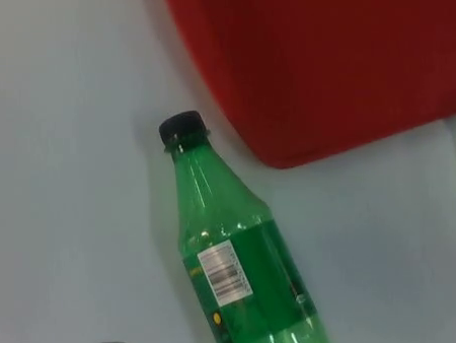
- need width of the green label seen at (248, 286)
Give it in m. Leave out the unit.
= 0.060
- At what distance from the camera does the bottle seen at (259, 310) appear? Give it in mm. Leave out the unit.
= 359
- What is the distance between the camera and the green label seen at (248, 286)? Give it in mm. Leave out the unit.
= 361
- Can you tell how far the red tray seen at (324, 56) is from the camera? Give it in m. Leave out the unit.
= 0.476
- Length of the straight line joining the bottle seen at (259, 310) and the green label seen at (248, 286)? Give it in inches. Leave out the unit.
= 0.6
